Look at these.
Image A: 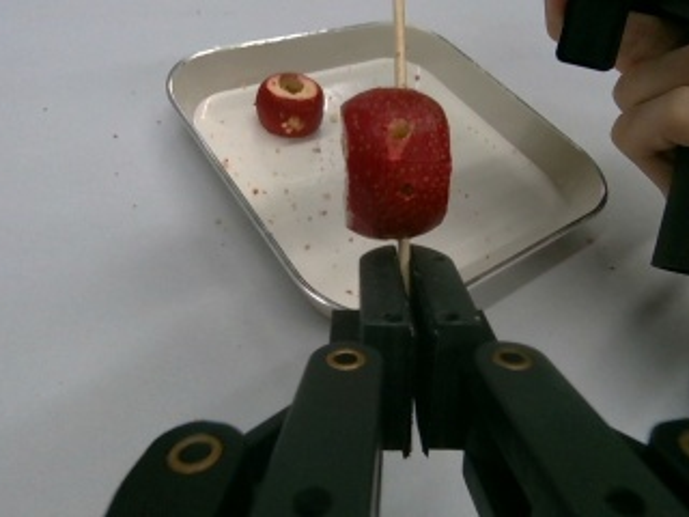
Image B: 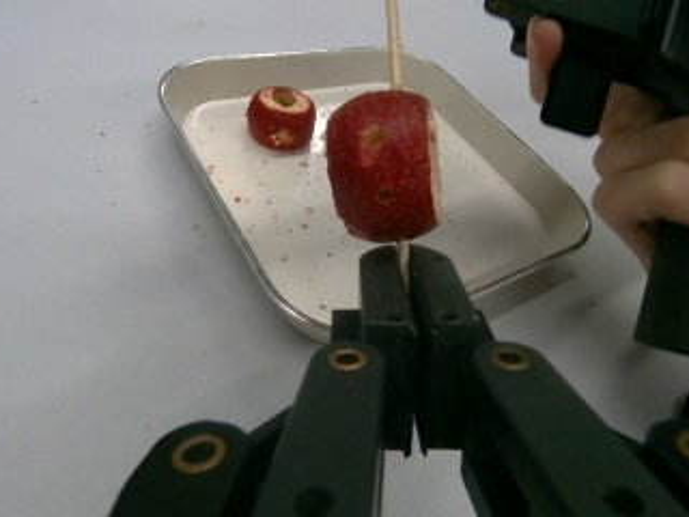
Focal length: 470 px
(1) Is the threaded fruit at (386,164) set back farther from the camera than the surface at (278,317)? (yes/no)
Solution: No.
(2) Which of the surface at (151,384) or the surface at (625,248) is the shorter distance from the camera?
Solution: surface at (151,384)
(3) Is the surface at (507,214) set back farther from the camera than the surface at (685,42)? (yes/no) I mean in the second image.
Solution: Yes.
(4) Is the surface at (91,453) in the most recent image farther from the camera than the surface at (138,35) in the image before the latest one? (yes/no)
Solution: No.
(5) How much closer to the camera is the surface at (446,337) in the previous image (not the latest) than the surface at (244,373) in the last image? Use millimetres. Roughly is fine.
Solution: 66
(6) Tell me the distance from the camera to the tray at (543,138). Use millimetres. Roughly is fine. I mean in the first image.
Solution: 218
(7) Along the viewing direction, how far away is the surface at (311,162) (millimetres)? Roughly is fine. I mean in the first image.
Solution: 196
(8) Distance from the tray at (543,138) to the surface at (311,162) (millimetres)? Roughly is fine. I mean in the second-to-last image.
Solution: 111
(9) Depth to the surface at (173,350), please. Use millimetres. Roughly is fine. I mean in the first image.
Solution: 141
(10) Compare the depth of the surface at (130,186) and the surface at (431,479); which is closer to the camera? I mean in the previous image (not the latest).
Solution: surface at (431,479)
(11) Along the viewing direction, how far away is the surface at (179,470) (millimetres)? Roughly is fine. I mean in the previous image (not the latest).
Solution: 53
